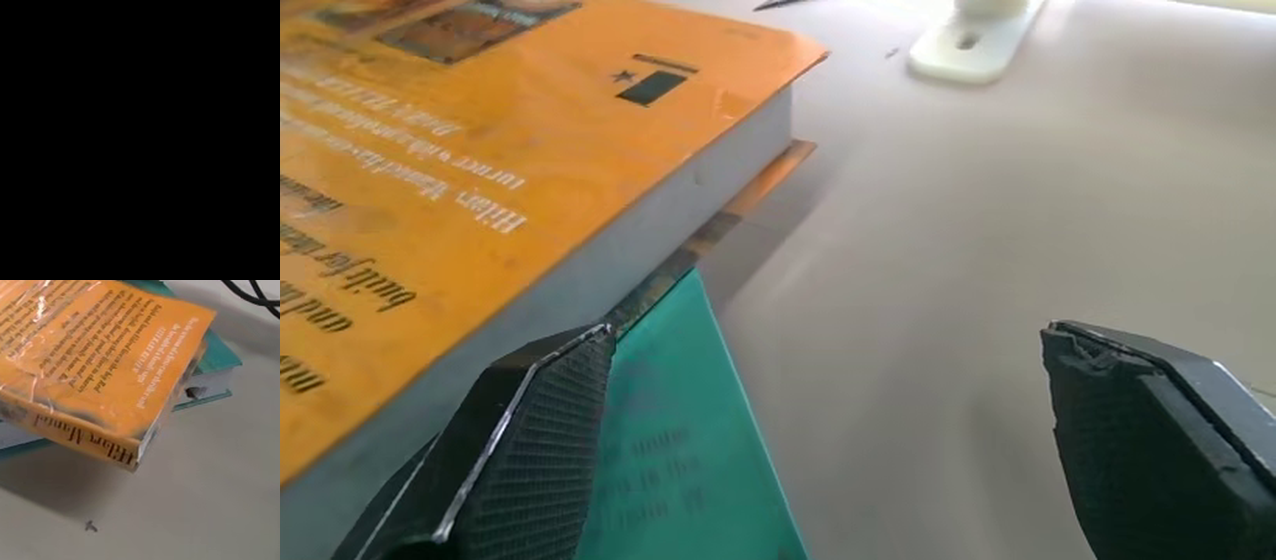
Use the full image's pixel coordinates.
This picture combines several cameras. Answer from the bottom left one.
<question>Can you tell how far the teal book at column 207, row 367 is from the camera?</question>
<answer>The estimated depth of the teal book at column 207, row 367 from the camera is 35.8 cm.</answer>
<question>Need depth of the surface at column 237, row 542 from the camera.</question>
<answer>The surface at column 237, row 542 has a depth from the camera of 28.7 cm.</answer>
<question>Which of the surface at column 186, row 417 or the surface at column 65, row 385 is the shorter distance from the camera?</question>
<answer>Looking at the surface at column 186, row 417 and the surface at column 65, row 385, what sits nearer the lens is the surface at column 65, row 385.</answer>
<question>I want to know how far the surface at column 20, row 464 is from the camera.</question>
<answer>The scene depth at the surface at column 20, row 464 is 29.7 cm.</answer>
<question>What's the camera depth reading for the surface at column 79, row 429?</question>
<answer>The camera's distance to the surface at column 79, row 429 comes out to 25.9 cm.</answer>
